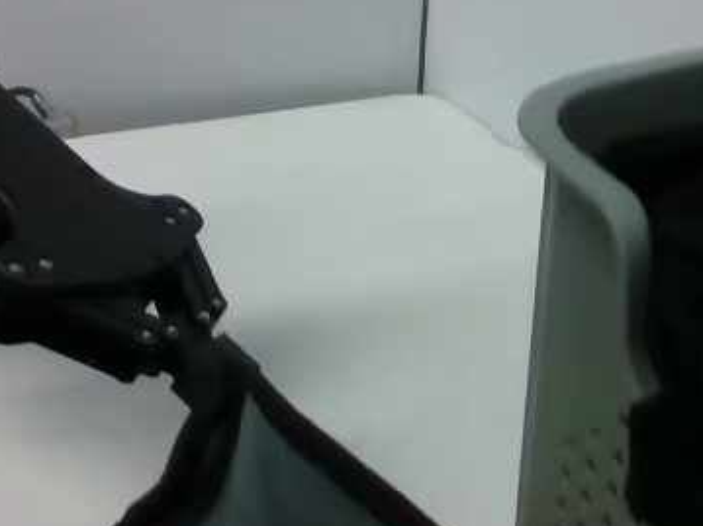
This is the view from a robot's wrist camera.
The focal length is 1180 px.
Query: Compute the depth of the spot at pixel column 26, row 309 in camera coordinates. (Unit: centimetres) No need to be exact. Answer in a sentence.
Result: Relative to the camera, the spot at pixel column 26, row 309 sits at a depth of 39 cm.
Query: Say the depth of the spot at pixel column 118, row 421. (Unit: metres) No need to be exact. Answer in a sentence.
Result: The distance between the lens and the spot at pixel column 118, row 421 is 0.55 m.
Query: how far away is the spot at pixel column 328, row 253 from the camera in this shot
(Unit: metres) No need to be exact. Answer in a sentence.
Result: Along the camera's viewing axis, the spot at pixel column 328, row 253 is 0.69 m out.
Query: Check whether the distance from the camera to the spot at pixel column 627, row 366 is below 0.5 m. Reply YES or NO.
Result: YES.
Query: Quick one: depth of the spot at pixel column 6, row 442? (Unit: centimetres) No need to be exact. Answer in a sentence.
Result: From where the picture was taken, the spot at pixel column 6, row 442 is about 53 cm away.
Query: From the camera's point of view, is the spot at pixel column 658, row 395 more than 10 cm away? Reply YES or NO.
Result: YES.
